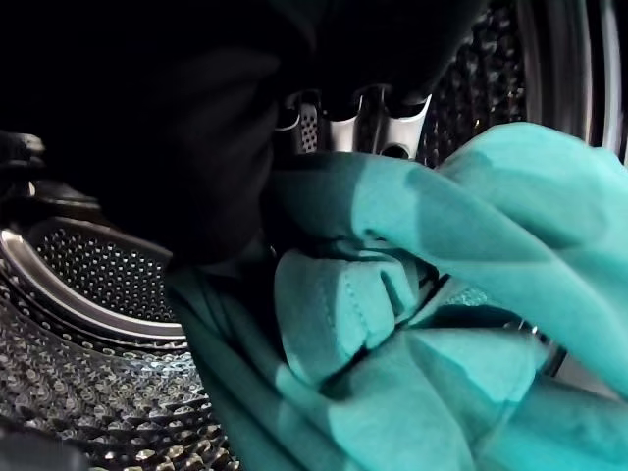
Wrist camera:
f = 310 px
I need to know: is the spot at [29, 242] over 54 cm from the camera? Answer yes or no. no
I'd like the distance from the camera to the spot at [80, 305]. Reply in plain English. The image puts the spot at [80, 305] at a depth of 41.4 cm.
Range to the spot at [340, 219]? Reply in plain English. The spot at [340, 219] has a depth from the camera of 7.0 cm.
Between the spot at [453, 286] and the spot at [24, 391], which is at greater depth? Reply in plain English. Between the spot at [24, 391] and the spot at [453, 286], the one that lies farther from the camera is the spot at [24, 391].
